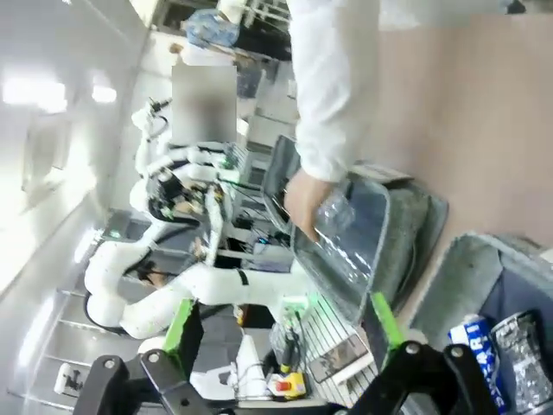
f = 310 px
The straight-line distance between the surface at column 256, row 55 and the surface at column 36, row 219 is 3.23 meters.
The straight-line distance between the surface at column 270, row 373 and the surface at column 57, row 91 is 2.98 meters.
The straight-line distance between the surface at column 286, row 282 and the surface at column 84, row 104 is 3.36 meters.
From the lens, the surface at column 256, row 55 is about 3.69 meters away.
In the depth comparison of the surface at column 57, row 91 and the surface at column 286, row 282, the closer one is the surface at column 286, row 282.
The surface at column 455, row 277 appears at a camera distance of 0.32 meters.
